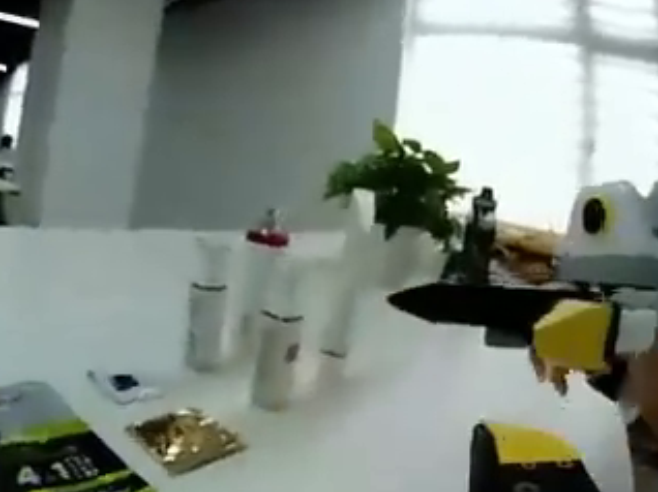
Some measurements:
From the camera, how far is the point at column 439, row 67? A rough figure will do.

~2.36 m.

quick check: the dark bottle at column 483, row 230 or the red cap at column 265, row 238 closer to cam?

The red cap.

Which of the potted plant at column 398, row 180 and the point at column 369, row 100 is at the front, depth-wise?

The potted plant at column 398, row 180.

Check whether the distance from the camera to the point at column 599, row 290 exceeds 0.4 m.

No.

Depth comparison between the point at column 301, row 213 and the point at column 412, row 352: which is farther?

The point at column 301, row 213.

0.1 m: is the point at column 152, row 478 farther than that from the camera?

Yes.

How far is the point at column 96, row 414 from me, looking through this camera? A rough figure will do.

~0.27 m.

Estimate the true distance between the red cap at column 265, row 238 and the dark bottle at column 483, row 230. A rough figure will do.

~0.61 m.

